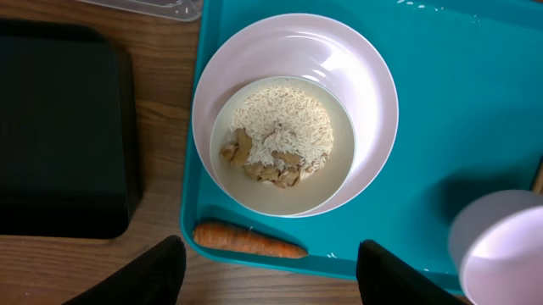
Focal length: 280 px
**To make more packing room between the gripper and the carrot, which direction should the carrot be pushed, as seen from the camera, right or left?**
left

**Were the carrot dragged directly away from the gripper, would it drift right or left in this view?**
left

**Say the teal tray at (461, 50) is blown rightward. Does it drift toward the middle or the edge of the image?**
the edge

